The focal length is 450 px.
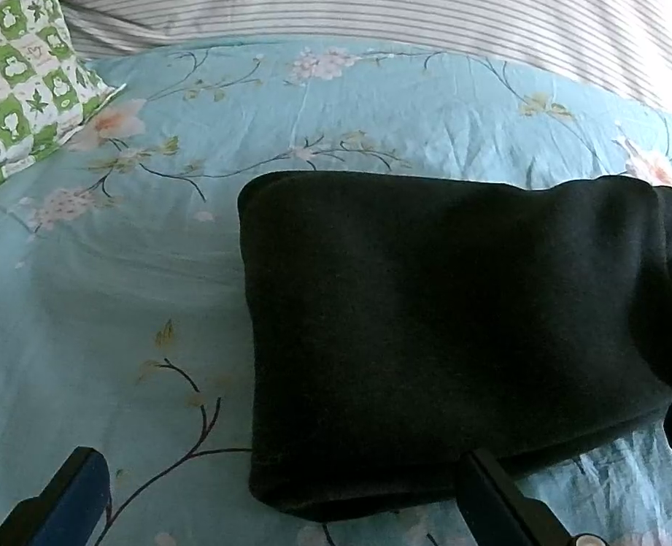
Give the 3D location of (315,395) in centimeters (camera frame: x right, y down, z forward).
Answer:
(-0.6, 3.6, 12.7)

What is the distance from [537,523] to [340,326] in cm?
8.9

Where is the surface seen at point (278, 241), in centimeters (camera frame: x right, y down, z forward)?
(-2.3, -1.3, 18.0)

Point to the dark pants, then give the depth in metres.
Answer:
(466, 331), 0.154 metres

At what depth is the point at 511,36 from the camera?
18.11 inches

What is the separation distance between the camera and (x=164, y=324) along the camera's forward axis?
0.210 m

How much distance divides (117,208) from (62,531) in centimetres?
24.8

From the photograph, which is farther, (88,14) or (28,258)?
(88,14)

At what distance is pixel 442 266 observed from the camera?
6.91 inches

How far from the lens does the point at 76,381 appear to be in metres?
0.180

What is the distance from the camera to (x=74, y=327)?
0.663ft

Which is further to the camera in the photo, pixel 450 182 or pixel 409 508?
pixel 450 182

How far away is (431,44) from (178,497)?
20.43 inches

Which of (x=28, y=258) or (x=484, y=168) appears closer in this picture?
(x=28, y=258)

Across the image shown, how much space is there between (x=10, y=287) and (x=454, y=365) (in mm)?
242

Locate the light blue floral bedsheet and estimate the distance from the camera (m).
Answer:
[72, 287], 0.222 m

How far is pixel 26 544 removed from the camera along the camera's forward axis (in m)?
0.057

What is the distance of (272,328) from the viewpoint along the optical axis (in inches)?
5.82

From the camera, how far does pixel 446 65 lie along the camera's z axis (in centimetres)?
44.2
